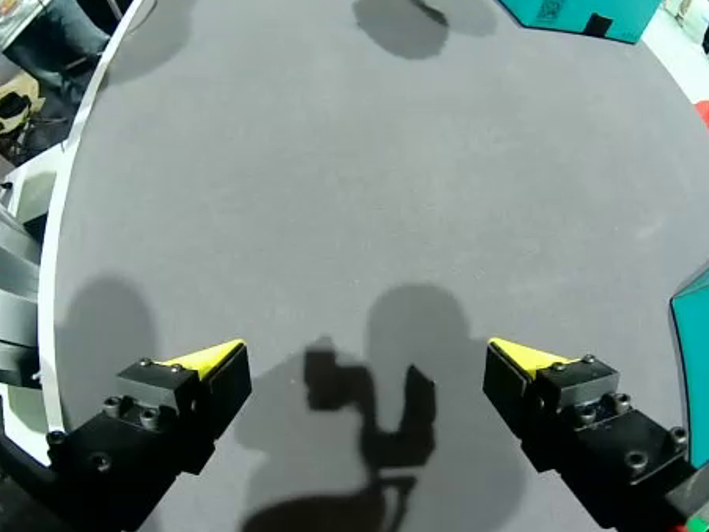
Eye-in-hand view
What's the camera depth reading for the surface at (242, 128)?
Roughly 0.286 m from the viewpoint.
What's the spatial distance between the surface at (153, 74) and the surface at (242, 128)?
Estimated: 0.194 m.
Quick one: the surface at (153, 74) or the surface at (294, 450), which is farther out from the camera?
The surface at (153, 74) is the farther one.
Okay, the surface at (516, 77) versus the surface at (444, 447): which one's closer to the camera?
The surface at (444, 447), by the look of it.
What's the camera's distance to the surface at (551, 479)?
Roughly 0.192 m from the viewpoint.
